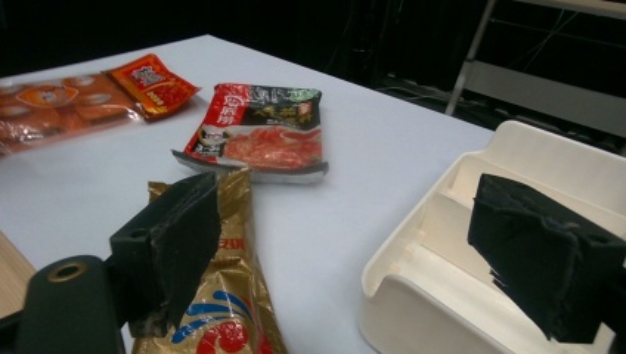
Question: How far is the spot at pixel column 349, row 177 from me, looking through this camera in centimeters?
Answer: 35.7

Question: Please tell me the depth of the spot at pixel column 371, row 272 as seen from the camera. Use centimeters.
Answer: 20.4

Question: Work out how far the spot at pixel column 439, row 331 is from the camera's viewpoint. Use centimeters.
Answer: 15.4

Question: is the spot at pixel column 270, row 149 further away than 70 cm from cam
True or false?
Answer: false

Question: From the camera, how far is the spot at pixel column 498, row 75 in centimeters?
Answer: 155.8

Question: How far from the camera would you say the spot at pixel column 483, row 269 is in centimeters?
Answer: 25.2

